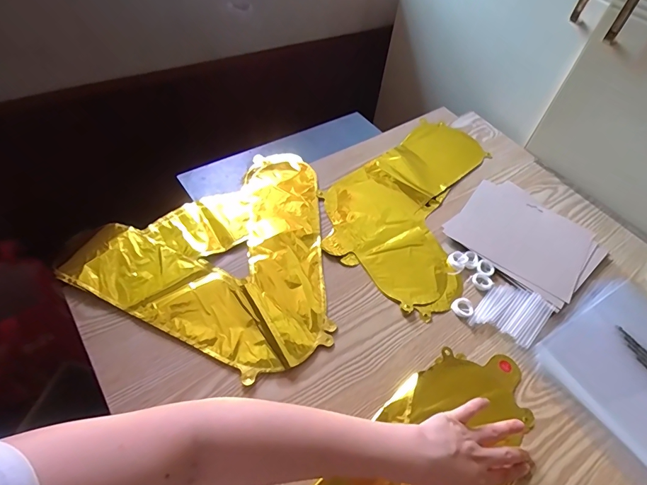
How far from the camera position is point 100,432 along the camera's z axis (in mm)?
265

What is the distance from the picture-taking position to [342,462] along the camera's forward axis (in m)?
0.33

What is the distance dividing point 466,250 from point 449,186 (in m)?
0.15

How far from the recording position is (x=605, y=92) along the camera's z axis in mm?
642

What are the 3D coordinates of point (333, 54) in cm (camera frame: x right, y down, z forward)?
(3.1, -57.6, 121.2)

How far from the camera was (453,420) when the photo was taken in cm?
41.4

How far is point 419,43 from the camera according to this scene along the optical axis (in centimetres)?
92.9

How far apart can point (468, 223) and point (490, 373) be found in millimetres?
245

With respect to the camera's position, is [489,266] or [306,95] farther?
[306,95]

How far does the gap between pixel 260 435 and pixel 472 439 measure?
223mm

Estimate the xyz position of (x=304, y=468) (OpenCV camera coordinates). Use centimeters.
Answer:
(-1.5, 18.6, 32.7)

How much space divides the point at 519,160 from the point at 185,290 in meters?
0.65

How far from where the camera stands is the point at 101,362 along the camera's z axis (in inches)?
17.83

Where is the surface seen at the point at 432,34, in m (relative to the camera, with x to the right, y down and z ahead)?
(0.245, -0.465, 0.888)

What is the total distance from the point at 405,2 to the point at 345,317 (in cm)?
81.9

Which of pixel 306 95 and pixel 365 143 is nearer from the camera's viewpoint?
pixel 365 143

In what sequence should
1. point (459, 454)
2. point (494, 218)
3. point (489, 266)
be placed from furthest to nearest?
1. point (494, 218)
2. point (489, 266)
3. point (459, 454)

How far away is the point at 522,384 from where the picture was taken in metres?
0.49

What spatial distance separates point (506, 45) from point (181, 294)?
0.77m

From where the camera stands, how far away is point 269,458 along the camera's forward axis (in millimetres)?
317

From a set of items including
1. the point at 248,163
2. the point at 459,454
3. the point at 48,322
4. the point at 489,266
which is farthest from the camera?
the point at 48,322

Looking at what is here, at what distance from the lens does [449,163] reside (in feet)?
2.43
